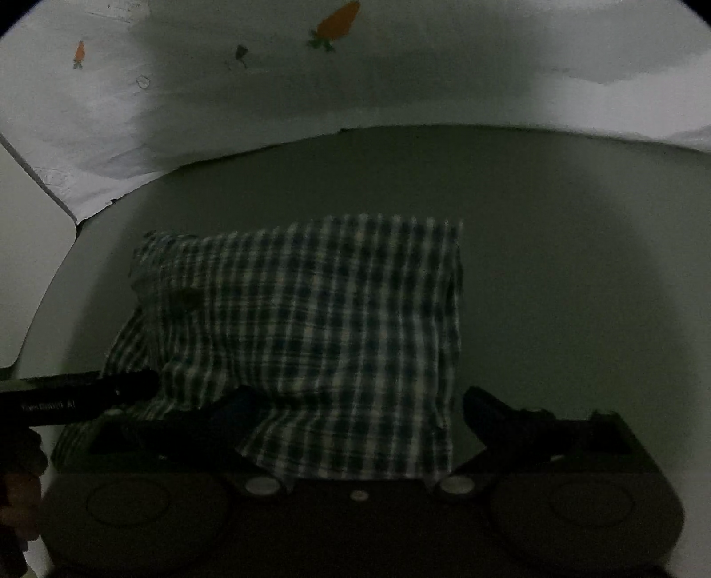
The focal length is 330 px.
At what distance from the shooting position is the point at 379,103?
32.3 cm

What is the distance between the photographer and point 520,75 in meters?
0.256

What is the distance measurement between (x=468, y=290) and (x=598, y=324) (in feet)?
0.354

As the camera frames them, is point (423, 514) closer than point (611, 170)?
Yes

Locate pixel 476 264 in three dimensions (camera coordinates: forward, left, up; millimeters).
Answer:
(252, -92, 34)

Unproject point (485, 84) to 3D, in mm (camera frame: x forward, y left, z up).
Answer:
(278, -134, 240)

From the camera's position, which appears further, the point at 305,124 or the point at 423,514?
the point at 305,124

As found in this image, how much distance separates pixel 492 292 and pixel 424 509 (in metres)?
0.212

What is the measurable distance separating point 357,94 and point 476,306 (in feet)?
0.872

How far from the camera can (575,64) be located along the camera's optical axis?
0.713 ft

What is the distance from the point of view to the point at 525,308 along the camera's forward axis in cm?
22.2

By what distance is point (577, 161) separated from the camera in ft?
0.956

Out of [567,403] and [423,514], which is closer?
[423,514]

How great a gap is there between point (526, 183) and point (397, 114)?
6.54 inches

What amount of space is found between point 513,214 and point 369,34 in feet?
0.750

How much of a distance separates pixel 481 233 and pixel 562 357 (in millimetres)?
127

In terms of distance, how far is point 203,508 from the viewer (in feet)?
0.147

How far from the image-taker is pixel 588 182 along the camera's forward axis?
274mm

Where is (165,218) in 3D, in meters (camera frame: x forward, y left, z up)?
(0.410, 0.286, 0.129)

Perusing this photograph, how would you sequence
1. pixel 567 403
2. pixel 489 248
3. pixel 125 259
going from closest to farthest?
pixel 567 403, pixel 489 248, pixel 125 259

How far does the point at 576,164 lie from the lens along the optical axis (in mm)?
291

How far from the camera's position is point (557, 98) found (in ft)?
0.856

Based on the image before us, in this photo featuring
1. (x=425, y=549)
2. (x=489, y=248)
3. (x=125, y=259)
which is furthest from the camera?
(x=125, y=259)
